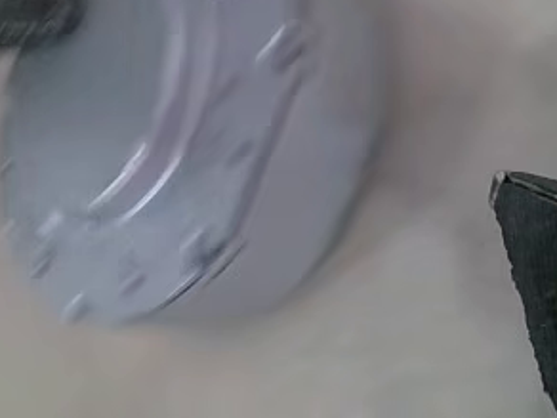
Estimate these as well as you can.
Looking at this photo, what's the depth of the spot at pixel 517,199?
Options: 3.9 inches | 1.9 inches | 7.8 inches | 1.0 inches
3.9 inches
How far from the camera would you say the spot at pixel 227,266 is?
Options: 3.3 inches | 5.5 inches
5.5 inches
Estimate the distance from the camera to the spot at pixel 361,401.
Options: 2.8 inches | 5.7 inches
5.7 inches
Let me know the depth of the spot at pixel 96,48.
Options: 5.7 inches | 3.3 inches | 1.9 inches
5.7 inches
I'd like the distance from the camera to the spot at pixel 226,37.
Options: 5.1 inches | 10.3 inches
5.1 inches
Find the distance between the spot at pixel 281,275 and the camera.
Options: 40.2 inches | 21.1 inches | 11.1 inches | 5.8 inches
5.8 inches
